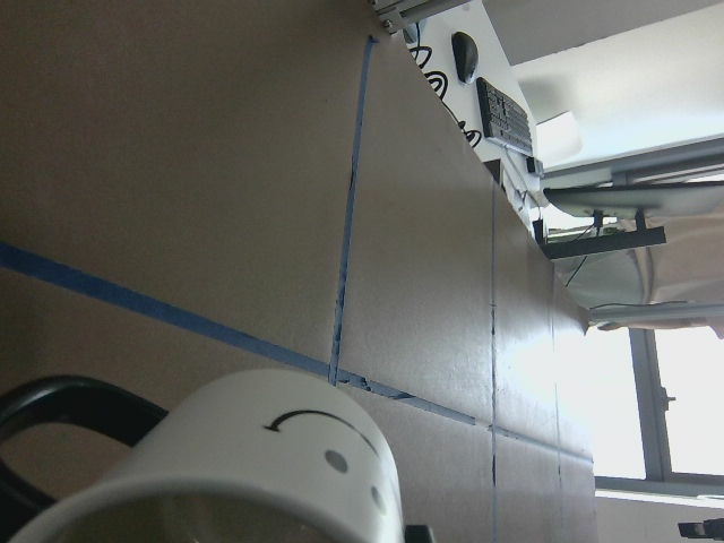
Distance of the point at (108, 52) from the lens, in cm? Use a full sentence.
The distance from the camera to the point at (108, 52) is 30.7 cm.

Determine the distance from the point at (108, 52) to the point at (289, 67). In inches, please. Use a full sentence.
distance from the point at (108, 52) to the point at (289, 67) is roughly 7.1 in

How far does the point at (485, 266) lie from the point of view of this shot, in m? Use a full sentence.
The point at (485, 266) sits 0.843 m from the camera.

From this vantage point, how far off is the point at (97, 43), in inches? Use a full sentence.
Measured from the camera, the point at (97, 43) is 11.9 in away.

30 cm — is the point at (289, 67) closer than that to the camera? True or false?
false

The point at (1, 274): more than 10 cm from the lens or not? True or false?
true

